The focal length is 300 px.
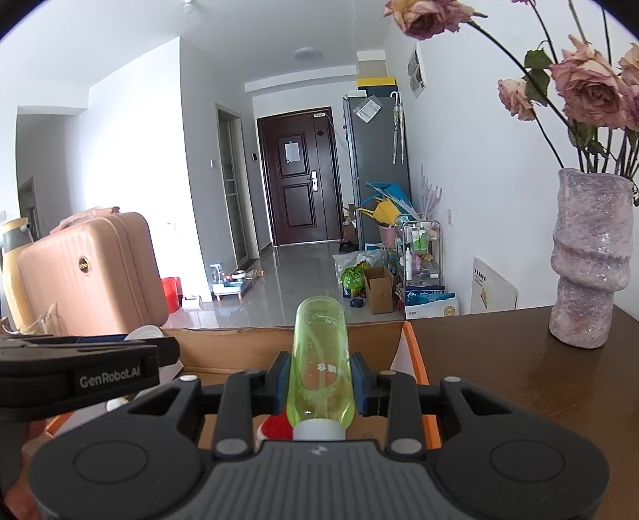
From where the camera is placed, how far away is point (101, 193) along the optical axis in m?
2.453

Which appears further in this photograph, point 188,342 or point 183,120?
point 183,120

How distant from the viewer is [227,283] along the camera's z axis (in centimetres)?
286.2

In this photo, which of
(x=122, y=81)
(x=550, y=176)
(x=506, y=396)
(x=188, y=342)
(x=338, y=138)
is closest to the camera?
(x=506, y=396)

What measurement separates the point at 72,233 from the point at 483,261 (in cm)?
137.7

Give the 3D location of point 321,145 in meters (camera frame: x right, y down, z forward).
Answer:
(0.019, -2.190, 4.166)

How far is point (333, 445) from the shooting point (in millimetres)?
57

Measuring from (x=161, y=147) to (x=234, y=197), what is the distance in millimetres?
1355

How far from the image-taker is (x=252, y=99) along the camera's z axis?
3.913 meters

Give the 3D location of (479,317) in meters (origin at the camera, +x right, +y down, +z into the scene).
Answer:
(0.259, 0.045, 0.433)

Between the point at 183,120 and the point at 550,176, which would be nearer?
the point at 550,176

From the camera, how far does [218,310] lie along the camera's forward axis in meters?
2.641

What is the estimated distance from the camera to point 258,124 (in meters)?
4.105

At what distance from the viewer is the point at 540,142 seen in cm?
59.4

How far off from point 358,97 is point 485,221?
6.631 feet

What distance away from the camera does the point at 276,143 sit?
4.210 meters

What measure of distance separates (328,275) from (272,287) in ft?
1.997

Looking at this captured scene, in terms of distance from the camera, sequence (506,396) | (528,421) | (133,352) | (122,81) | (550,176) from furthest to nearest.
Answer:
(122,81) → (550,176) → (506,396) → (133,352) → (528,421)

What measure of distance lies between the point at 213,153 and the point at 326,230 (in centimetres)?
226.4

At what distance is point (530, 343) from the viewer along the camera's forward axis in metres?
0.342

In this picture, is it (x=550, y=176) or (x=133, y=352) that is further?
(x=550, y=176)

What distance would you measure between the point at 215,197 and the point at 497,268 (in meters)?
2.811

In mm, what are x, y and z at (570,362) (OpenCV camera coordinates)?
(331, 96, 281)
